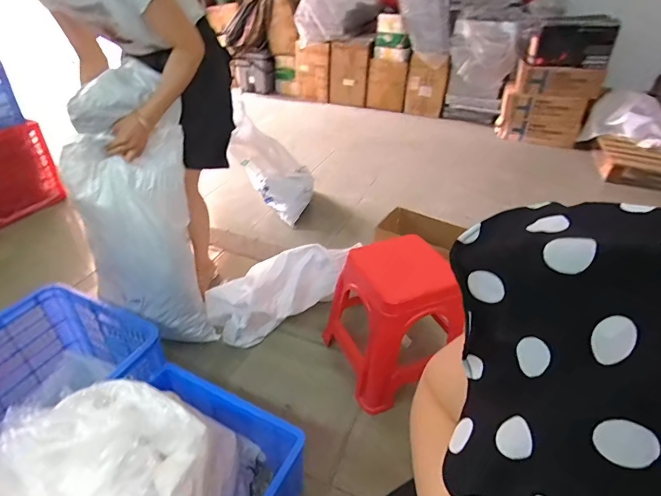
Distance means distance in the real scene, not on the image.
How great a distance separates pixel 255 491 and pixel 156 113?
3.088 ft

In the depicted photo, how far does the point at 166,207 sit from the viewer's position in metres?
1.101

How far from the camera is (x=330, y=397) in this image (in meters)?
1.252

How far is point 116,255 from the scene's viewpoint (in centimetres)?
110.8

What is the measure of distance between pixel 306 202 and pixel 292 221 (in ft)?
0.396

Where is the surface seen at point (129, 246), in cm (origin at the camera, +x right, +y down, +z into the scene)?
(-55.5, -0.5, 109.6)

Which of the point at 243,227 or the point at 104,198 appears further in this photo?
the point at 243,227

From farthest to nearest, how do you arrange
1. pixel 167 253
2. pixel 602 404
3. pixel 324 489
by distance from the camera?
pixel 167 253, pixel 324 489, pixel 602 404

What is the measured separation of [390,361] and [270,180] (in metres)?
1.164

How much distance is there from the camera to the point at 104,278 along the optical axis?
1.194 metres

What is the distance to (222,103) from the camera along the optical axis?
1.273 m

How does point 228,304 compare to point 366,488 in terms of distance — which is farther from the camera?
point 228,304

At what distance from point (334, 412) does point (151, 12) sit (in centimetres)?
115.4

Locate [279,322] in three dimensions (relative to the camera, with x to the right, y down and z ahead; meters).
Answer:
(-0.172, 0.252, 1.337)

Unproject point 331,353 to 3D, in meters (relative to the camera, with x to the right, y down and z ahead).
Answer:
(0.003, 0.359, 1.356)

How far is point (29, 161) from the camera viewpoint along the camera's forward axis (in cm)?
186.5

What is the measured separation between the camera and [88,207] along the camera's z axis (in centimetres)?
103.0

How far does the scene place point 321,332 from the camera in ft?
4.581

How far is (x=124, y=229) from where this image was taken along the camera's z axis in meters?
1.070

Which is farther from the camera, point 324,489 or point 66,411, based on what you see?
point 324,489

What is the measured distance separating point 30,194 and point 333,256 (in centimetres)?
156.8

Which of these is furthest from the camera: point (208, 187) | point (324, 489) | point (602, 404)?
point (208, 187)

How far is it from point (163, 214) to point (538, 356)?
3.528 feet
